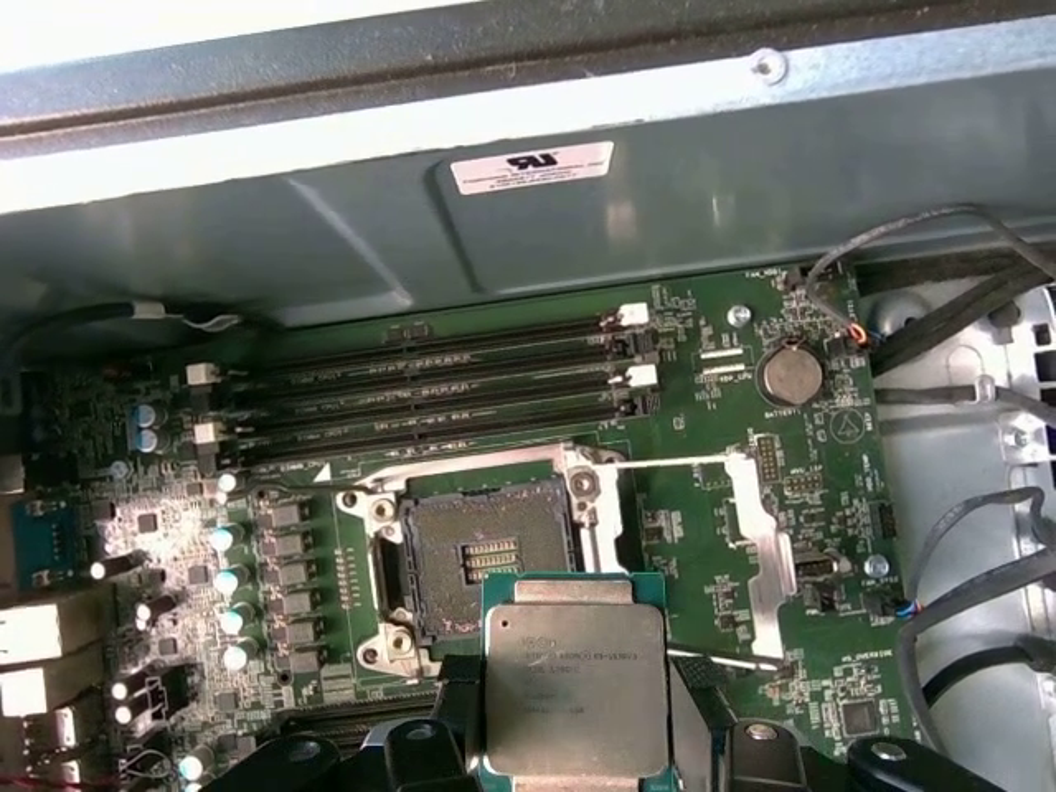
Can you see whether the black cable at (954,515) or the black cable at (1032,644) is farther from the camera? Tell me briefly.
the black cable at (1032,644)
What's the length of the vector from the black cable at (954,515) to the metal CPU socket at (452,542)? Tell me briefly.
Approximately 6.3 in.
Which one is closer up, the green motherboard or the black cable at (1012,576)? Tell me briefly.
Looks like the black cable.
